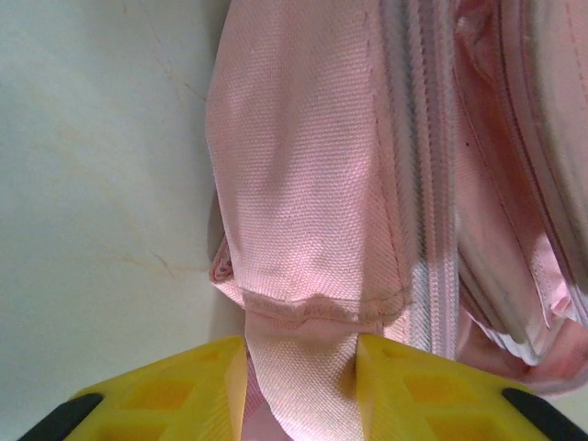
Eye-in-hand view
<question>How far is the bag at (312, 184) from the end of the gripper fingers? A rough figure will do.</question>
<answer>5 centimetres.</answer>
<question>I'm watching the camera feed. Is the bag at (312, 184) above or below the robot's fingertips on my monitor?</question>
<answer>Above.</answer>
